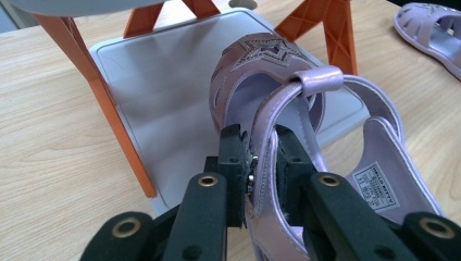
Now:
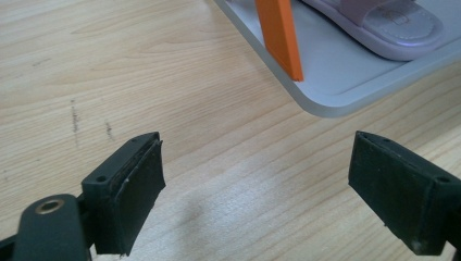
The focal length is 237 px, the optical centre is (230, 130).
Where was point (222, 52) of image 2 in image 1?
[100, 159]
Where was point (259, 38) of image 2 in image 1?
hidden
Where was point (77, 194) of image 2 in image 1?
out of view
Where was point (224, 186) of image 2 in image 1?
out of view
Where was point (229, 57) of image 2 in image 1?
[106, 164]
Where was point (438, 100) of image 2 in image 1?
hidden
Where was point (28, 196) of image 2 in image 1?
out of view
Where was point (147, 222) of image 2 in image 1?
out of view
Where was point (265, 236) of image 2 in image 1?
out of view
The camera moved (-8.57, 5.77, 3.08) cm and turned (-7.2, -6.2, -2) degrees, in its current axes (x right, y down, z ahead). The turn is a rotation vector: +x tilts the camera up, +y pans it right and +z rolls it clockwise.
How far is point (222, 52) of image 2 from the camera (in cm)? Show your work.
Match in image 1: (100, 159)
Lens distortion: small
Corrected for the turn = (100, 159) rotated by (7.2, 6.2, 2) degrees = (132, 124)
Parallax in x = 132 - 222 = -90 px
Pixels from centre = 132 - 230 = -98 px
Depth = (focal length * move right - pixels from centre * move ahead) / parallax = (237 * (-8.57) - (-98) * 3.08) / (-90) = (-2031.09 - (-301.84)) / (-90) = -1729.25 / (-90) = 19.2 cm
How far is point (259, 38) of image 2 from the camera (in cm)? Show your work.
Match in image 1: hidden, so can't triangulate
Depth by eye: about 18.0 cm
